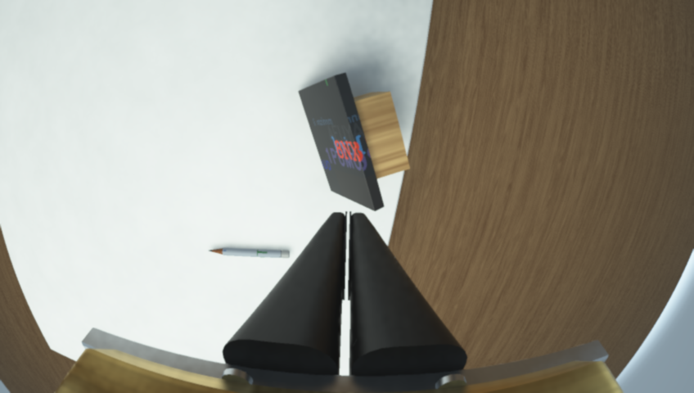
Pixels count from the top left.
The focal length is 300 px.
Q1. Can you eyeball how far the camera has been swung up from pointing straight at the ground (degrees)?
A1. 20

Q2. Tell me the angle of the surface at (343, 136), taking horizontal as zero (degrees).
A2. 69

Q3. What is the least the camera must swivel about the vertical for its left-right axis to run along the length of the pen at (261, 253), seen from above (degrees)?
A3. 3

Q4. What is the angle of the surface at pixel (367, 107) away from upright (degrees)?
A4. 90

